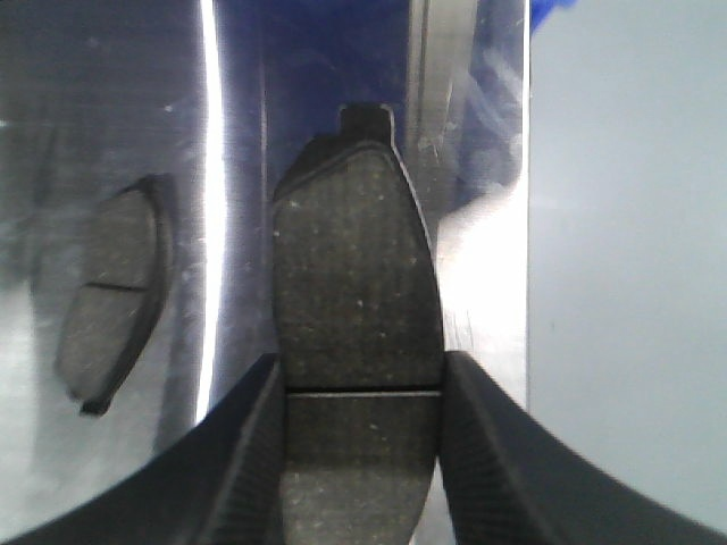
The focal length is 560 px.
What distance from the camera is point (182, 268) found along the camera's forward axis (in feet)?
0.922

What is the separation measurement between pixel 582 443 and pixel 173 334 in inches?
36.56

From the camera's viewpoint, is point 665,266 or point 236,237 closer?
point 236,237

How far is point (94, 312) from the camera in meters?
0.271

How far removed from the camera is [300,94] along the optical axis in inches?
11.87

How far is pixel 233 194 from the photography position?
0.291m

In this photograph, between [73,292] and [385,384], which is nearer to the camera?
[385,384]

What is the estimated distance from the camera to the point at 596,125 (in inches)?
41.51

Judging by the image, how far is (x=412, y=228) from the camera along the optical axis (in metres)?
0.111

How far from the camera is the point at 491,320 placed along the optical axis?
266mm

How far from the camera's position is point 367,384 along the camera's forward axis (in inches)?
4.43

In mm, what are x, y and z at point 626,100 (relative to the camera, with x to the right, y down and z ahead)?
(495, -292, 1067)

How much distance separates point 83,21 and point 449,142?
8.47 inches

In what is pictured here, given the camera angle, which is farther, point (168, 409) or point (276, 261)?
point (168, 409)

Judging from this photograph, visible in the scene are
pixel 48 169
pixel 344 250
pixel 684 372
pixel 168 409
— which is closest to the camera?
pixel 344 250

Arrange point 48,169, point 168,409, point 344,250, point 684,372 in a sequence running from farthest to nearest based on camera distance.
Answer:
point 684,372, point 48,169, point 168,409, point 344,250

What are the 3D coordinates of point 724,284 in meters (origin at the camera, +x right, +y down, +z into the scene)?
(0.658, 0.054, 1.033)

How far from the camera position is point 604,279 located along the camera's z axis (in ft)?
3.378

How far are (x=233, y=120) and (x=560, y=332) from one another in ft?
2.843

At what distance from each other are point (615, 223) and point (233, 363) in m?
0.936

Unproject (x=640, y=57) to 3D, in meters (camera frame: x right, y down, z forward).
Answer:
(0.524, -0.376, 1.072)

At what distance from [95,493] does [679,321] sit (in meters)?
1.034

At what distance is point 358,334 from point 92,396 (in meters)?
0.203
